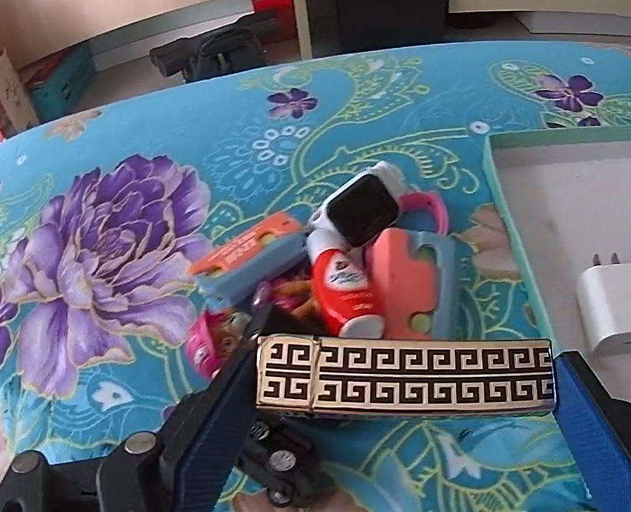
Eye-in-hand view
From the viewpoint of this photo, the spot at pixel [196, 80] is 1.089 meters away.
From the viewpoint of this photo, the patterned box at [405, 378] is 0.107 meters away.
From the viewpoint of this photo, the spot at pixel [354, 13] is 1.127 meters away.
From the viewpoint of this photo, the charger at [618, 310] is 0.175 meters away.
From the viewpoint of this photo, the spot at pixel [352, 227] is 0.241 meters away.
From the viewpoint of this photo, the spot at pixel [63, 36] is 1.233 meters away.
